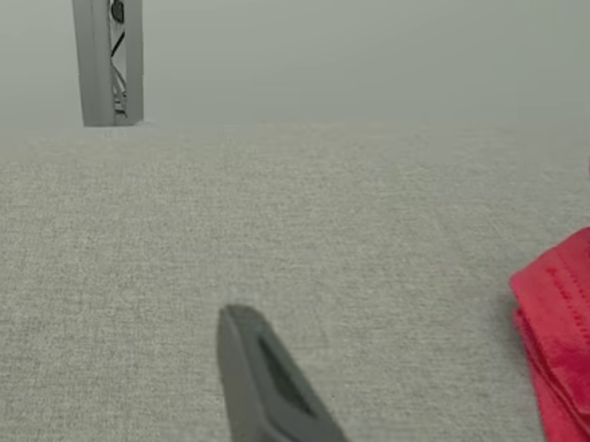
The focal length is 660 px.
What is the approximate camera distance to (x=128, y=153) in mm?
369

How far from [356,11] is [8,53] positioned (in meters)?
0.34

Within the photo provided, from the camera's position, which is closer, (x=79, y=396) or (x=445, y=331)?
(x=79, y=396)

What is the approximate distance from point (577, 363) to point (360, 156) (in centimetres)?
17.9

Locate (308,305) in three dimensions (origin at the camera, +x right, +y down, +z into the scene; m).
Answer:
(0.004, 0.032, 0.261)

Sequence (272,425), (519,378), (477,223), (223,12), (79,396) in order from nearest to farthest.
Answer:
(272,425)
(79,396)
(519,378)
(477,223)
(223,12)

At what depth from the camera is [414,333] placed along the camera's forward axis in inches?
10.07

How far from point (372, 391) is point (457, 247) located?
0.326 ft

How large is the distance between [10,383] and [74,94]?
527 mm

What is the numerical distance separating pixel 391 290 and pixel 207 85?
0.47 meters

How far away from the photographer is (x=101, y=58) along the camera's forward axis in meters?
0.67

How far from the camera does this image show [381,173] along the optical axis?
1.200ft

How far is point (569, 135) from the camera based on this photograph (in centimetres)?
43.9

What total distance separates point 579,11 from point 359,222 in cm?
49.8

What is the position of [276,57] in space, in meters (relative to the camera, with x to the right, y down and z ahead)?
(-0.021, -0.162, 0.699)

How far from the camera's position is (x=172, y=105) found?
707 mm

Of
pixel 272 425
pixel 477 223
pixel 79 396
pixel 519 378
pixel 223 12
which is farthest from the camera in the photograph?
pixel 223 12

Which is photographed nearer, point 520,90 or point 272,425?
point 272,425

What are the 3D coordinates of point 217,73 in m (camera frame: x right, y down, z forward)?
(-0.079, -0.151, 0.697)

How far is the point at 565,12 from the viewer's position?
28.45 inches

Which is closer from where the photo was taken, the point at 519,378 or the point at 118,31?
the point at 519,378

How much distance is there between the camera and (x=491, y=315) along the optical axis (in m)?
0.27

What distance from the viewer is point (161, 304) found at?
0.25m
